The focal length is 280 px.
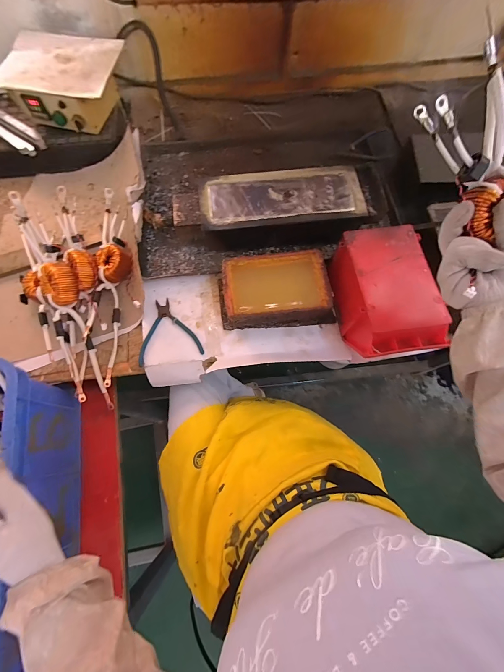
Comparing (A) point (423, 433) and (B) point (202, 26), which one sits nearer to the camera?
(B) point (202, 26)

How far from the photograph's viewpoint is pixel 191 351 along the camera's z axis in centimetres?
56.6

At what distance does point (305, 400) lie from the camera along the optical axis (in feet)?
4.154

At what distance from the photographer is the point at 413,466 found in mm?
1191

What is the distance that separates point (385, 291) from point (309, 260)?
0.524 feet

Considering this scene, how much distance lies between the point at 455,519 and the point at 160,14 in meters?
1.797

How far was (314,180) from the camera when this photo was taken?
0.615m

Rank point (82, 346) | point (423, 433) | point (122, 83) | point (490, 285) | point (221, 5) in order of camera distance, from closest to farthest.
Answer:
1. point (490, 285)
2. point (82, 346)
3. point (221, 5)
4. point (122, 83)
5. point (423, 433)

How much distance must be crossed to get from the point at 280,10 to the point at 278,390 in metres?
1.206

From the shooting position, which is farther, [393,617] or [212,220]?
[212,220]

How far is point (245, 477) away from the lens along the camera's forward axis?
449 millimetres

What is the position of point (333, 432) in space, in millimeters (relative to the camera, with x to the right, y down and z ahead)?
(143, 168, 496)

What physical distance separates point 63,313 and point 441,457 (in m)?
1.409

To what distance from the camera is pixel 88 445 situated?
57.1 centimetres

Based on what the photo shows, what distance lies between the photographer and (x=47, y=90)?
2.007 ft

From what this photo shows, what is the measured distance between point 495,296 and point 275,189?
17.87 inches

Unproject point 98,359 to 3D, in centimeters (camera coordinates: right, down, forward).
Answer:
(-31.5, 4.8, 57.6)

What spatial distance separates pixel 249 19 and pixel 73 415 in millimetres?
1012

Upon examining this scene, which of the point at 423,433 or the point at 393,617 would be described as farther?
the point at 423,433

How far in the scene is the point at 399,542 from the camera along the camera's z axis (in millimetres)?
225

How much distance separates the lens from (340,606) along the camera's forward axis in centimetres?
19.8

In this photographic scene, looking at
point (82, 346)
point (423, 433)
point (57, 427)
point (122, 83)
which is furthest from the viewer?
point (423, 433)

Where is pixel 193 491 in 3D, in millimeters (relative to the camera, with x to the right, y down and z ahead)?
(-96, 255, 459)
